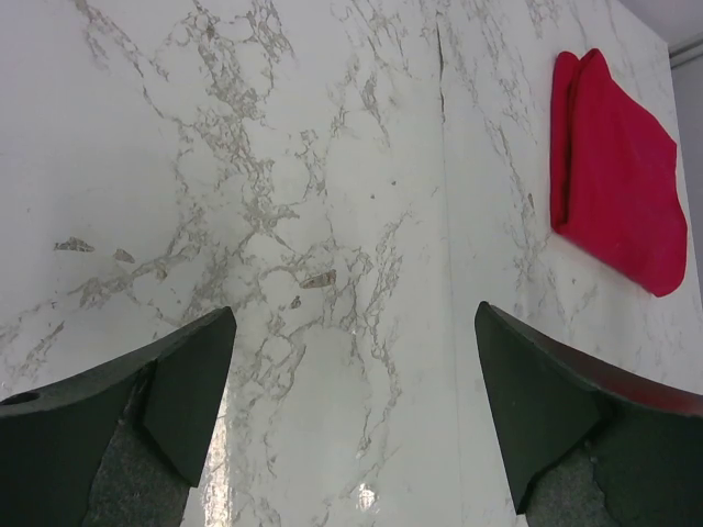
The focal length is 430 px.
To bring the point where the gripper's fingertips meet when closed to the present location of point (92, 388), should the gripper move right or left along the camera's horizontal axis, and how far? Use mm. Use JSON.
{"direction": "left", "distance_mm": 48}

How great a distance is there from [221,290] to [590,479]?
0.617ft

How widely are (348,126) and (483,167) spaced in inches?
5.38

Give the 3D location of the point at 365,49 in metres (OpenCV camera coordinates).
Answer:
(0.005, -0.153, 0.303)

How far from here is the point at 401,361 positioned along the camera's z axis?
11.25 inches

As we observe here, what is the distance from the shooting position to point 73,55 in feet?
0.653

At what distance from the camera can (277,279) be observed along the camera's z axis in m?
0.243

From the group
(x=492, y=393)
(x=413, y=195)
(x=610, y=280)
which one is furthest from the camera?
(x=610, y=280)

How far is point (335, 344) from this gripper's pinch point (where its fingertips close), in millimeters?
114

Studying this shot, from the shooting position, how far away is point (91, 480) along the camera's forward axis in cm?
7.0

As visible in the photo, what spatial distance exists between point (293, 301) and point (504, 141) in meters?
0.255

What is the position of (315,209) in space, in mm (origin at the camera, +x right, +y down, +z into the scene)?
(-26, -34, 264)

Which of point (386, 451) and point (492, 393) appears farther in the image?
point (386, 451)

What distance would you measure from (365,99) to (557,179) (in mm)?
227

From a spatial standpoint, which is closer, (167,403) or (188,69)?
(167,403)

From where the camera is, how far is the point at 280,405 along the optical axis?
235 mm

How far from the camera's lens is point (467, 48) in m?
0.371

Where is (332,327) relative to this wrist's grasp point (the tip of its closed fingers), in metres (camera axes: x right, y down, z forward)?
(-0.014, 0.019, 0.110)

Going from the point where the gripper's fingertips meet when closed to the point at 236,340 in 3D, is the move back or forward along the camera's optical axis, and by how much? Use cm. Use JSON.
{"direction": "forward", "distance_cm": 7.7}

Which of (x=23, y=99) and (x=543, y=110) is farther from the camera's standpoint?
(x=543, y=110)

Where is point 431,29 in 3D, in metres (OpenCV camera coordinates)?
(0.060, -0.192, 0.347)

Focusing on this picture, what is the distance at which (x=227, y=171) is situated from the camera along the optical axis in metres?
0.235

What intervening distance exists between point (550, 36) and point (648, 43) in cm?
28.4

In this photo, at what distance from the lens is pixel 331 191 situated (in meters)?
0.272

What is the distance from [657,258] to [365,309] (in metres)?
0.388

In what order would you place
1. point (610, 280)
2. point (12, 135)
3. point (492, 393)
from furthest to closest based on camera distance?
1. point (610, 280)
2. point (12, 135)
3. point (492, 393)

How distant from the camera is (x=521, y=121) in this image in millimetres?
404
